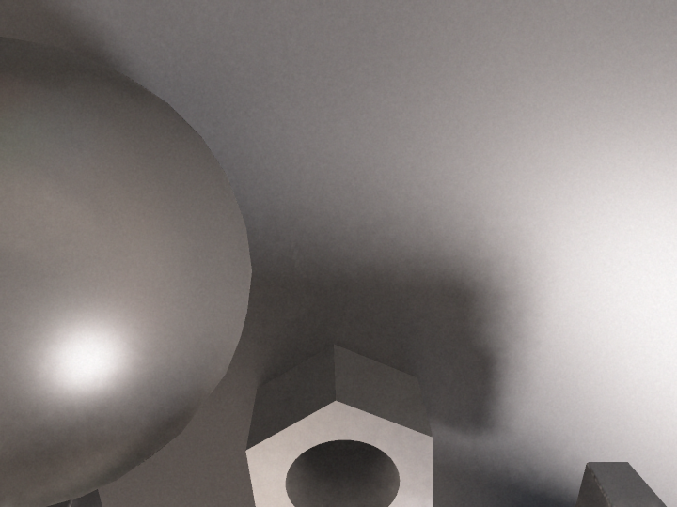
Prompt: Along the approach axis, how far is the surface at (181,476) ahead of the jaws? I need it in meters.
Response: about 0.016 m

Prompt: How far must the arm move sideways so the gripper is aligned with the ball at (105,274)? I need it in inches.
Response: left by 0.8 in

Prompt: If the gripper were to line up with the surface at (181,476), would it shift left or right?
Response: left

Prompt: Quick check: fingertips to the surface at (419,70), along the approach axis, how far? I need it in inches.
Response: about 0.7 in

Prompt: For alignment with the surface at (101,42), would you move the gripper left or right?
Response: left

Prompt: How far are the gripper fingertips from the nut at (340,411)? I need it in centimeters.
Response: about 2.0 cm

